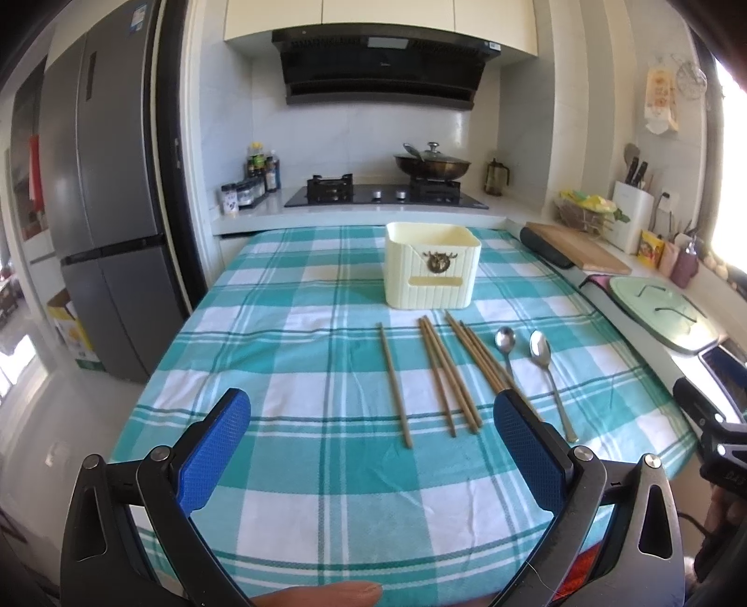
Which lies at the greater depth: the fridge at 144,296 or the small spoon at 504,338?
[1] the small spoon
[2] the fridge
2
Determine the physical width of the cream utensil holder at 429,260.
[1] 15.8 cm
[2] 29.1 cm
1
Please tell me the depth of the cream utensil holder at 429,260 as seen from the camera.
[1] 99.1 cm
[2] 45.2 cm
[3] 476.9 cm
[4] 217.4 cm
2
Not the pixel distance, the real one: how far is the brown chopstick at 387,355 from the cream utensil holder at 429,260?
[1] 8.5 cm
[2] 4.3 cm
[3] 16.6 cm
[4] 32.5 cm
3
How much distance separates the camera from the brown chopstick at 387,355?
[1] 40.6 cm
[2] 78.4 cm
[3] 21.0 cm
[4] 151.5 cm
1
